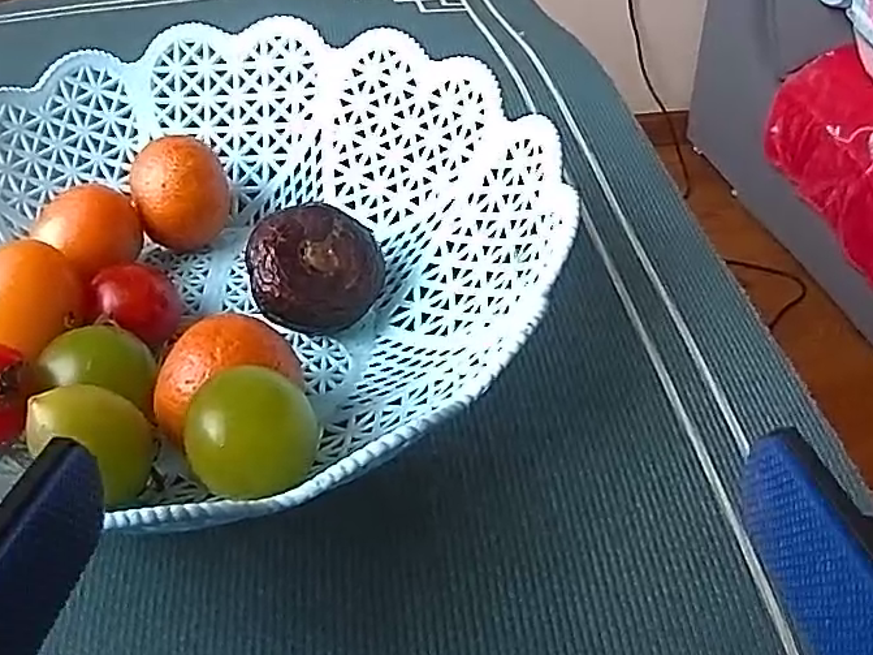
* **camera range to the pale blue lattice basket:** 28.1 cm
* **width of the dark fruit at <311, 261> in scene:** 4.0 cm
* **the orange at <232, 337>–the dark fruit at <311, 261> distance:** 4.7 cm
